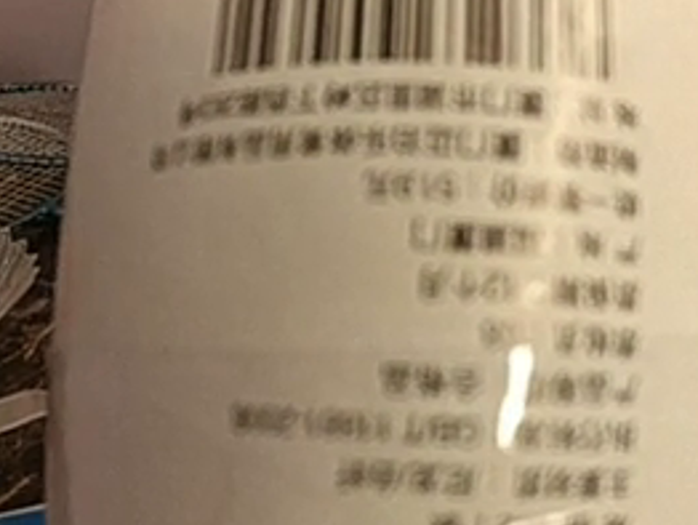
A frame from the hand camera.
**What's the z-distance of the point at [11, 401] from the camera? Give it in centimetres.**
approximately 45.3 centimetres

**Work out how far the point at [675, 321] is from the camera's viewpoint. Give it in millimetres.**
approximately 49 millimetres

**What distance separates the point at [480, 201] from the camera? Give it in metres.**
approximately 0.048 metres

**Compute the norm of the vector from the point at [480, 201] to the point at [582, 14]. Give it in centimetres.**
approximately 1.2 centimetres

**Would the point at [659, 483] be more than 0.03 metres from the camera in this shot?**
yes

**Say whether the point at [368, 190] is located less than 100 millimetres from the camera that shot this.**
yes

